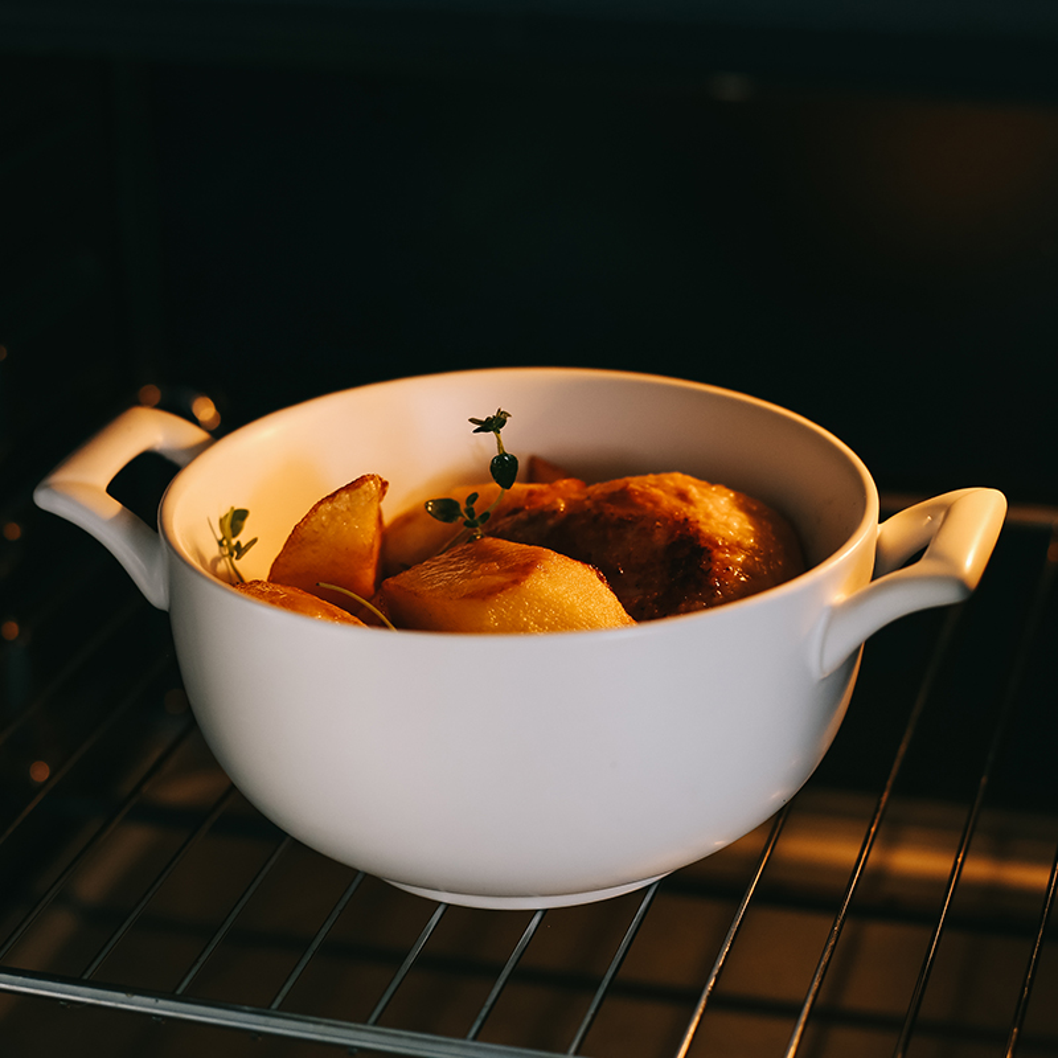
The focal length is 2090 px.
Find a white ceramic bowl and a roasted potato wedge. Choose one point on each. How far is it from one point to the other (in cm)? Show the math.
White ceramic bowl: at (519, 705), depth ~ 42.5 cm
Roasted potato wedge: at (500, 593), depth ~ 45.2 cm
Difference in the image plane ~ 2.2 cm
Depth difference = 45.2 - 42.5 = 2.7 cm
Distance = sqrt(difference in the image plane**2 + depth difference**2) = sqrt(2.2**2 + 2.7**2) = 3.5 cm
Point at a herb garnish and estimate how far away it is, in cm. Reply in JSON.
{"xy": [499, 476], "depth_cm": 52.2}
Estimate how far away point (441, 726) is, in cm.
43.1
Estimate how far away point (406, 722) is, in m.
0.432
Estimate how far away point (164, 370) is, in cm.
66.8
